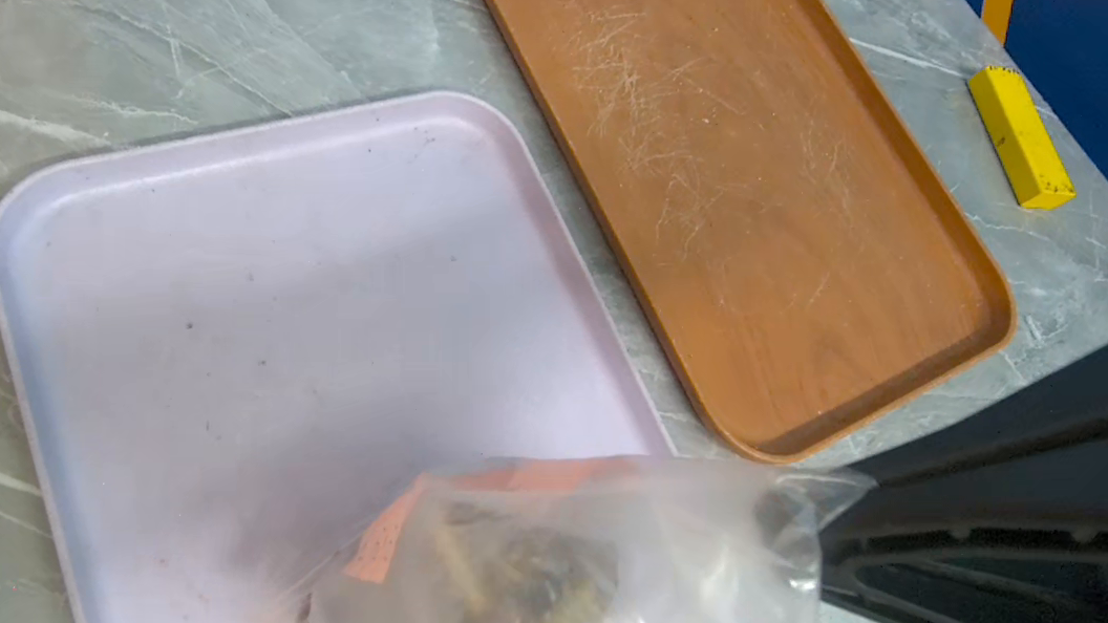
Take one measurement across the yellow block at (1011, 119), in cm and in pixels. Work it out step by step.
Real size ≈ 9.4 cm
Edge pixels: (988, 67), (1052, 207)
Size in pixels = sqrt((1052 - 988)^2 + (207 - 67)^2) = 154 px
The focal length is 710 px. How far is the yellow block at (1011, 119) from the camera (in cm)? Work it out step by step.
Distance from the camera = focal length * real size / size in pixels = 710 * 9.4 / 154 = 43.3 cm
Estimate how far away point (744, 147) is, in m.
0.379
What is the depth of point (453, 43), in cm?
35.5
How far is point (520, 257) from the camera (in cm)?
31.5
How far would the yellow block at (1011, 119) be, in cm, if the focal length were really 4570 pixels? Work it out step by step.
Distance from the camera = focal length * real size / size in pixels = 4570 * 9.4 / 154 = 278.9 cm
